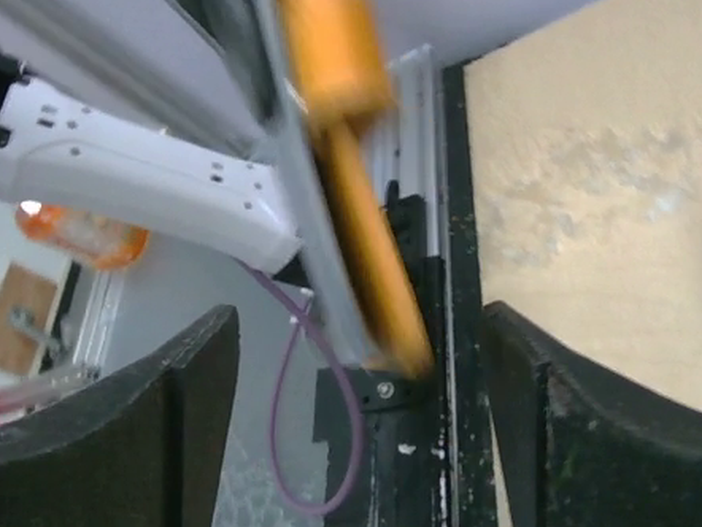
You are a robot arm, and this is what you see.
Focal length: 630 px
Between point (339, 464) and point (412, 73), the lens is nearest to point (339, 464).
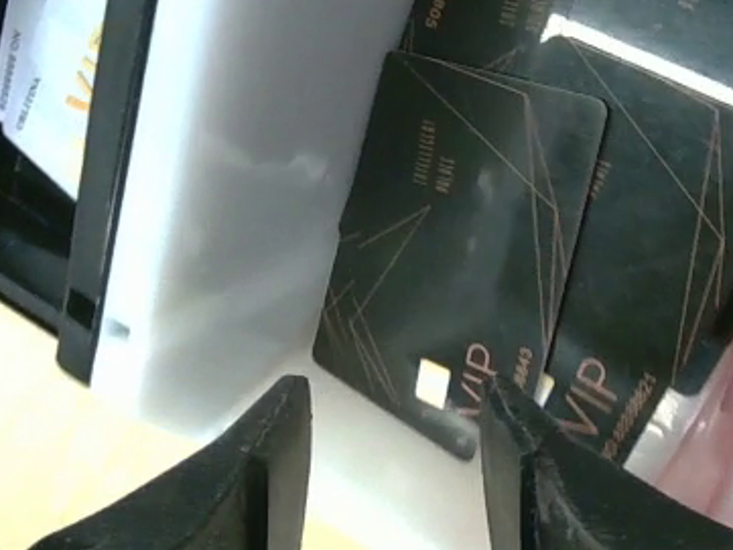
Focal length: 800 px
Between point (699, 57) and point (407, 90), the lens is nearest to point (699, 57).
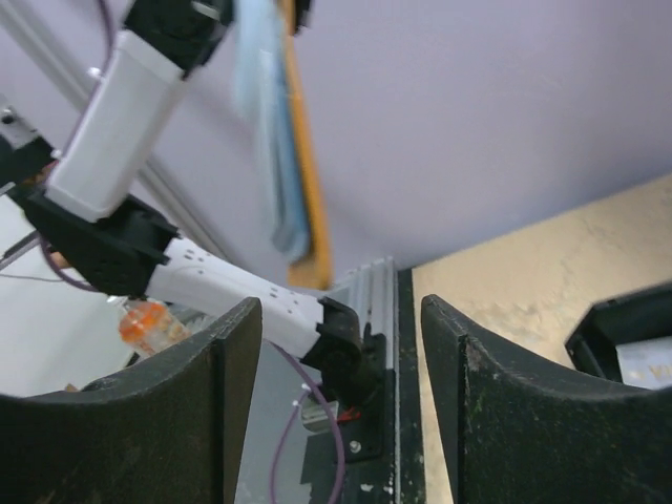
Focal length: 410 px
Between point (280, 83) and point (635, 306), the lens is nearest to point (280, 83).
